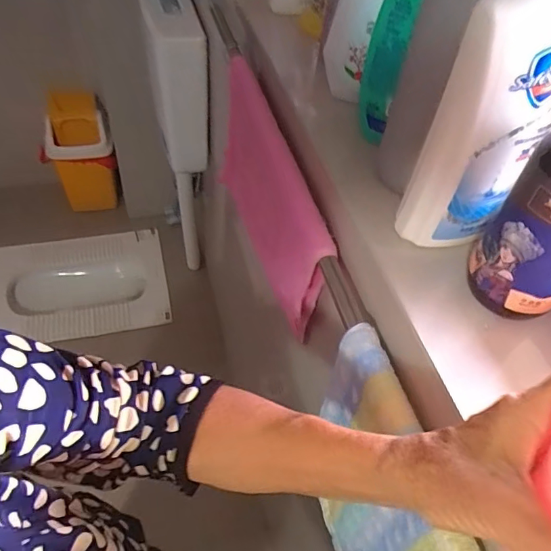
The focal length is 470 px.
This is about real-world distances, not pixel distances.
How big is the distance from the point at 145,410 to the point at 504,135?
30.3 centimetres

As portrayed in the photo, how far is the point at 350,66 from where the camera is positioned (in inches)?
19.88

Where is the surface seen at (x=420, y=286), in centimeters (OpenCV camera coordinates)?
(12.1, 0.9, 39.5)

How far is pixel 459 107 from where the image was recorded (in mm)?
317

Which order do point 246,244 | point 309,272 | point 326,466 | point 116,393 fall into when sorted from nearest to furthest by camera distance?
point 326,466
point 116,393
point 309,272
point 246,244

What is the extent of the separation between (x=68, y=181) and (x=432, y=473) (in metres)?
1.747

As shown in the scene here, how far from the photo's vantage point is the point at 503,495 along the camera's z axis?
20.6cm

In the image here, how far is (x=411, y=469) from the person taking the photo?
9.34 inches

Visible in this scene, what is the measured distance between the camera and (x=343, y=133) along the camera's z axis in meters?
0.547

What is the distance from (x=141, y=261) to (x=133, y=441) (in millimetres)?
1503

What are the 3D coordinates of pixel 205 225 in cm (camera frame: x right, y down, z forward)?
(-22.4, -16.0, 151.0)

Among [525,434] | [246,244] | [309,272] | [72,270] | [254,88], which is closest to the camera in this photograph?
[525,434]

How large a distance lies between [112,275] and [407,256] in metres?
1.499

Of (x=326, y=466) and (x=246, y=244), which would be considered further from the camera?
(x=246, y=244)

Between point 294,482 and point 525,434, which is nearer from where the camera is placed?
point 525,434

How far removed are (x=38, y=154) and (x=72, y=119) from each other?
0.559 feet

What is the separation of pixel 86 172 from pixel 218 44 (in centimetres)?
87.6

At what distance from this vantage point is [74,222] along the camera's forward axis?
186.9 centimetres

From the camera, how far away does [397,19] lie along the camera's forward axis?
1.343 ft

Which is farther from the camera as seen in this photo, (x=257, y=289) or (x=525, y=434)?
(x=257, y=289)

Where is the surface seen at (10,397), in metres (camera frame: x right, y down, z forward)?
(-0.133, 0.061, 0.237)

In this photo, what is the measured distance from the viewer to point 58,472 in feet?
1.025

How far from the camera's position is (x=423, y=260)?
0.405 meters
